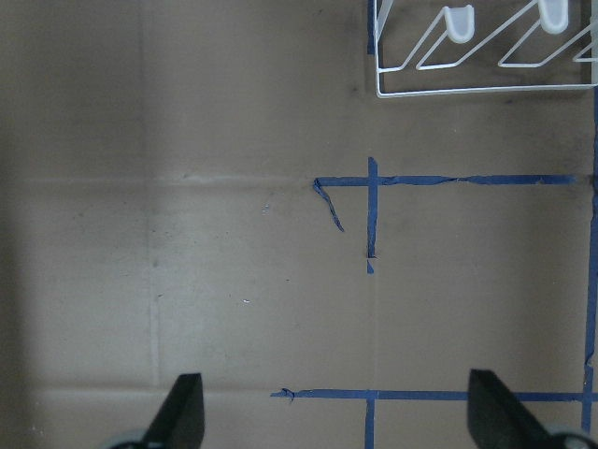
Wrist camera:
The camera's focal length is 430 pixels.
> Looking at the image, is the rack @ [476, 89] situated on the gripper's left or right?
right
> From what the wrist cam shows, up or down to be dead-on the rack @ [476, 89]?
up
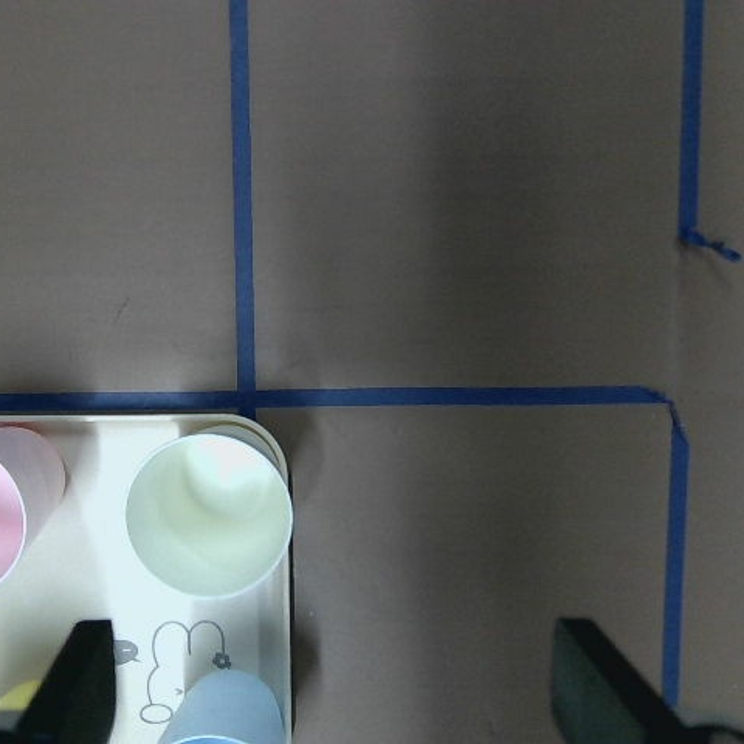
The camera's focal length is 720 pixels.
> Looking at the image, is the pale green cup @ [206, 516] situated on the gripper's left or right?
left
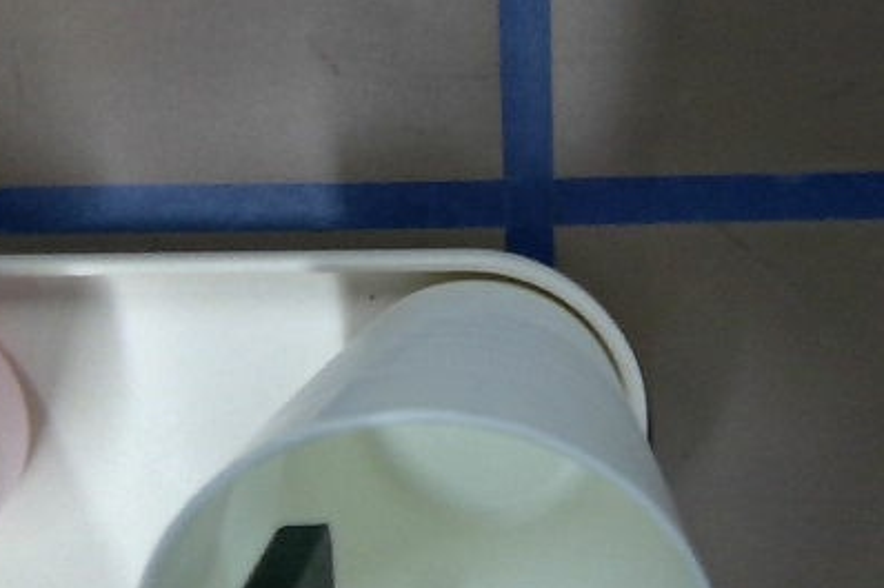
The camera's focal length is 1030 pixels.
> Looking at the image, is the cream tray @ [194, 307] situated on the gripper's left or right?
left
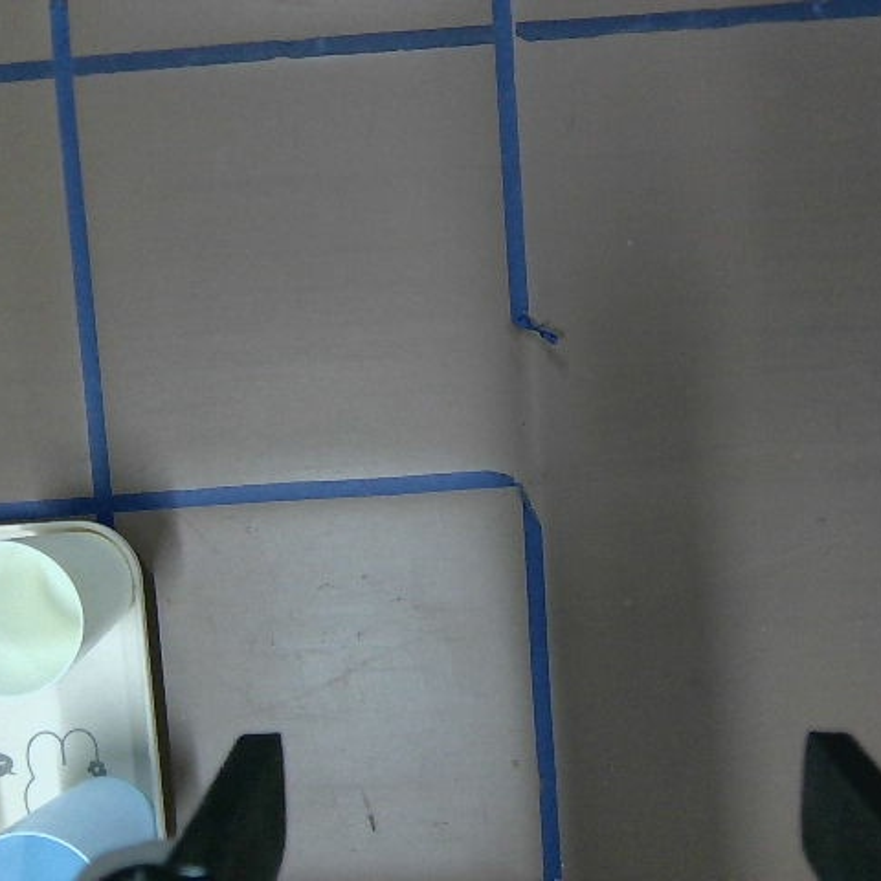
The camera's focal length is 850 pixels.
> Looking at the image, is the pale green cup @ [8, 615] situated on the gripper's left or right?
left
